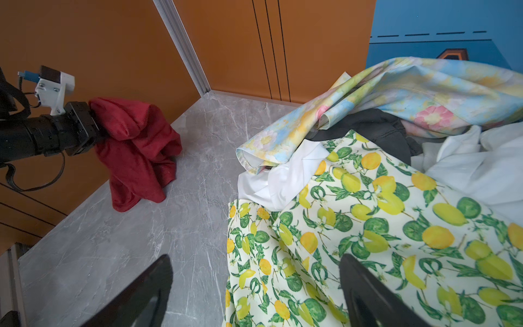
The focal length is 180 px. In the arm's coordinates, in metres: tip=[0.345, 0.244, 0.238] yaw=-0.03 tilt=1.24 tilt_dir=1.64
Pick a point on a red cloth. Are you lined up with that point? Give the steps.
Red cloth: at (140, 145)
Going straight down, the gripper lands at: (294, 311)
Error right in the image ≈ -0.297 m
Error up in the image ≈ 0.279 m
Image right, in the arm's axes = (cos(yaw), sin(yaw)) = (cos(-0.03), sin(-0.03)) = (1.000, -0.030)
Image up, in the arm's axes = (-sin(yaw), cos(yaw)) = (0.030, 1.000)
Move = error right * image right + error up * image up = -0.297 * (1.000, -0.030) + 0.279 * (0.030, 1.000) = (-0.289, 0.288) m
Target = tip + move = (0.345, 0.244) + (-0.289, 0.288) = (0.056, 0.532) m
Distance to move = sqrt((-0.289)^2 + 0.288^2) = 0.408 m
Lined up (within 0.02 m)? 0.408 >= 0.02, so no
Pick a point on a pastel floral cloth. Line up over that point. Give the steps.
Pastel floral cloth: at (444, 96)
Going straight down, the gripper lands at: (294, 311)
Error right in the image ≈ 0.282 m
Error up in the image ≈ 0.239 m
Image right, in the arm's axes = (cos(yaw), sin(yaw)) = (cos(-0.03), sin(-0.03)) = (1.000, -0.030)
Image up, in the arm's axes = (-sin(yaw), cos(yaw)) = (0.030, 1.000)
Move = error right * image right + error up * image up = 0.282 * (1.000, -0.030) + 0.239 * (0.030, 1.000) = (0.289, 0.231) m
Target = tip + move = (0.345, 0.244) + (0.289, 0.231) = (0.634, 0.475) m
Distance to move = sqrt(0.289^2 + 0.231^2) = 0.370 m
Lined up to begin with (within 0.02 m)? 0.370 >= 0.02, so no
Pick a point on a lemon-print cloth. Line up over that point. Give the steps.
Lemon-print cloth: at (427, 239)
Going straight down, the gripper lands at: (294, 311)
Error right in the image ≈ 0.142 m
Error up in the image ≈ 0.039 m
Image right, in the arm's axes = (cos(yaw), sin(yaw)) = (cos(-0.03), sin(-0.03)) = (1.000, -0.030)
Image up, in the arm's axes = (-sin(yaw), cos(yaw)) = (0.030, 1.000)
Move = error right * image right + error up * image up = 0.142 * (1.000, -0.030) + 0.039 * (0.030, 1.000) = (0.143, 0.035) m
Target = tip + move = (0.345, 0.244) + (0.143, 0.035) = (0.488, 0.279) m
Distance to move = sqrt(0.143^2 + 0.035^2) = 0.147 m
Lined up to begin with (within 0.02 m)? 0.147 >= 0.02, so no
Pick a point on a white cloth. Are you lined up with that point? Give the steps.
White cloth: at (271, 187)
Going straight down, the gripper lands at: (294, 311)
Error right in the image ≈ -0.013 m
Error up in the image ≈ 0.156 m
Image right, in the arm's axes = (cos(yaw), sin(yaw)) = (cos(-0.03), sin(-0.03)) = (1.000, -0.030)
Image up, in the arm's axes = (-sin(yaw), cos(yaw)) = (0.030, 1.000)
Move = error right * image right + error up * image up = -0.013 * (1.000, -0.030) + 0.156 * (0.030, 1.000) = (-0.008, 0.156) m
Target = tip + move = (0.345, 0.244) + (-0.008, 0.156) = (0.337, 0.400) m
Distance to move = sqrt((-0.008)^2 + 0.156^2) = 0.156 m
Lined up (within 0.02 m)? 0.156 >= 0.02, so no
